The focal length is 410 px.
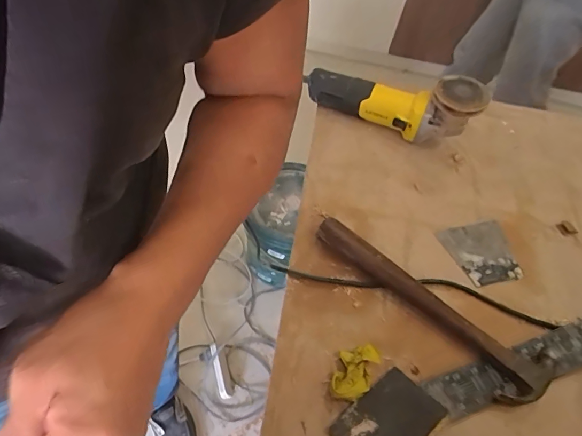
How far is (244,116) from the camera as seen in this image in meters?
0.307

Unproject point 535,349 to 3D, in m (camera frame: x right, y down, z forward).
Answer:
(0.297, 0.160, 0.525)

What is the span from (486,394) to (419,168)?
1.167ft

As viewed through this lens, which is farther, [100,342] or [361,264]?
[361,264]

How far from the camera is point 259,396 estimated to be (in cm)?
116.3

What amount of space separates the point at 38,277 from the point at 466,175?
2.243 ft

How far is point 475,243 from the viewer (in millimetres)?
621

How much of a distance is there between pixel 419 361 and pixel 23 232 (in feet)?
1.502

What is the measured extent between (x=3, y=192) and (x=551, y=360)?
0.566m

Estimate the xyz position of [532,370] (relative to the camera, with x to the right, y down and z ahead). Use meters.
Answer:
(0.275, 0.174, 0.493)

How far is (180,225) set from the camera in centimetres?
25.4

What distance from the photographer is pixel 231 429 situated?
110.5 cm

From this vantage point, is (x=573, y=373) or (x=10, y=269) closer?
(x=10, y=269)

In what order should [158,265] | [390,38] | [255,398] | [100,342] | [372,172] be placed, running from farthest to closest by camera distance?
[390,38], [255,398], [372,172], [158,265], [100,342]

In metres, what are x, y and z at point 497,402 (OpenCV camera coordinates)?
(0.230, 0.207, 0.480)

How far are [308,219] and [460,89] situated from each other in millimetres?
315

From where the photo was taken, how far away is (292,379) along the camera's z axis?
476mm

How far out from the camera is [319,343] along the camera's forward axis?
502mm

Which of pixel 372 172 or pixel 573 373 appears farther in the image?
pixel 372 172

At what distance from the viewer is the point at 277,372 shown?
48.1cm

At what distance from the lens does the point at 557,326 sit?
55.0 cm

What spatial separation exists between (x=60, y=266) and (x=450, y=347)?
467 millimetres

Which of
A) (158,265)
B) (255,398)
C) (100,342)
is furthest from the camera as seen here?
(255,398)
